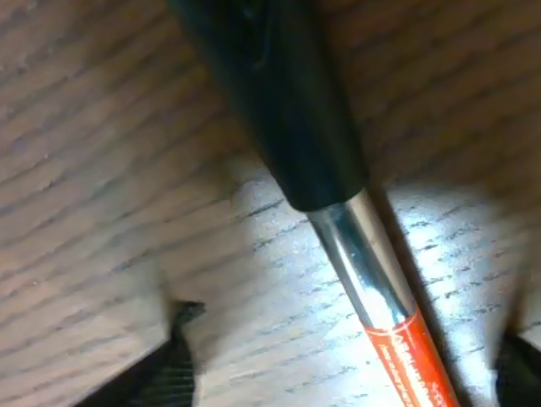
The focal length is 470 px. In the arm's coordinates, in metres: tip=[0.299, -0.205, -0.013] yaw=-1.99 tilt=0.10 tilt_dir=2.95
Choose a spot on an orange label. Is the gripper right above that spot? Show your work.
Orange label: pixel (415, 378)
Where the gripper would land: (340, 363)
Offset right in the picture ≈ 0.014 m
Offset up in the picture ≈ 0.006 m, after correcting for the viewing angle (in raw pixels, the point is below the landing spot)
Picture right, in the arm's axes = (cos(yaw), sin(yaw)) = (cos(-1.99), sin(-1.99)) = (-0.407, -0.913)
Picture up, in the arm's axes = (-sin(yaw), cos(yaw)) = (0.913, -0.407)
Move = offset right × picture right + offset up × picture up = 0.014 × (-0.407, -0.913) + 0.006 × (0.913, -0.407) = (0.000, -0.015) m
Goal = tip + move = (0.299, -0.205) + (0.000, -0.015) = (0.299, -0.220) m
Length of the move = √(0.000² + (-0.015)²) = 0.015 m
Lined up (within 0.02 m)? 0.015 < 0.02, so yes
